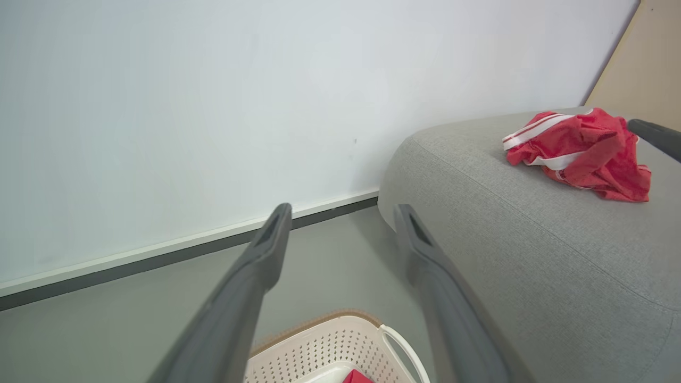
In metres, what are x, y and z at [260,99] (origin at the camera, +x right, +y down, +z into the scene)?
(-0.161, -0.206, 0.503)

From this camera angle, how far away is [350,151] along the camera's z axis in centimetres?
68.8

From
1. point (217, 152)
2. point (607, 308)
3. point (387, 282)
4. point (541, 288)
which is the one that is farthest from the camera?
point (387, 282)

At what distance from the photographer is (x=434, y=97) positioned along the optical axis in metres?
0.719

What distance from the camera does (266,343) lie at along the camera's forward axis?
36.5cm

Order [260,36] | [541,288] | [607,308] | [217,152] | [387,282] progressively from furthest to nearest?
[387,282]
[217,152]
[260,36]
[541,288]
[607,308]

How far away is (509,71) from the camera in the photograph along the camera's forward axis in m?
0.798

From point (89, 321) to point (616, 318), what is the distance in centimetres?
87.6

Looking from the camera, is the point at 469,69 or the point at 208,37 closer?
the point at 208,37

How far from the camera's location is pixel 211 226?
0.612 m

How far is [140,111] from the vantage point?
1.373 ft

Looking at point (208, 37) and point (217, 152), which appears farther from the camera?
point (217, 152)

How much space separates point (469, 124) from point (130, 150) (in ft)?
2.286

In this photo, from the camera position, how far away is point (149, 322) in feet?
1.642

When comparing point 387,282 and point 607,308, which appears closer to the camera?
point 607,308

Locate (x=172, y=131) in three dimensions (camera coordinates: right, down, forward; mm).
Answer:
(-311, -133, 459)

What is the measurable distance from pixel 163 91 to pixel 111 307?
45.4 cm

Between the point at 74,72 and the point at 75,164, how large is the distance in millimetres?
154

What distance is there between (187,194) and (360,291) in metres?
0.448

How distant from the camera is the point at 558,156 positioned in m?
0.396

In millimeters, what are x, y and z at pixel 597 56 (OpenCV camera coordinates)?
(1076, -622, 1012)

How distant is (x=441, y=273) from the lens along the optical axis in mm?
86

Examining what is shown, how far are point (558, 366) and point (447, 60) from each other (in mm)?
690
